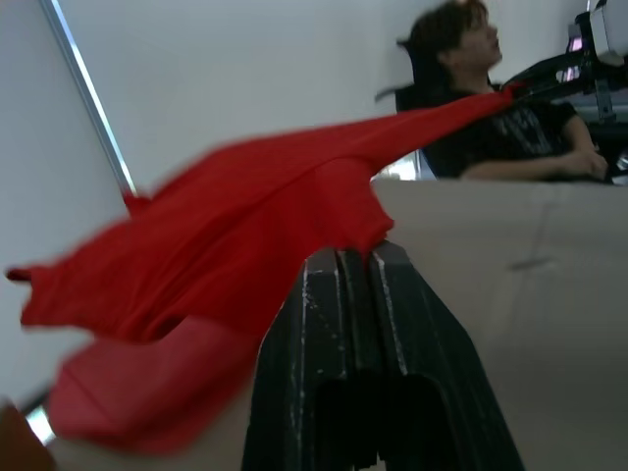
Operator: in the picture how much farther away point x=60, y=55 is than point x=414, y=345
Robot: 68 cm
Operator: Point x=548, y=249 vs point x=462, y=345: is the first one nearer the camera? Return a boolean.
Robot: false
Operator: I'd like the distance from the camera to point x=270, y=362.
Robot: 6 cm
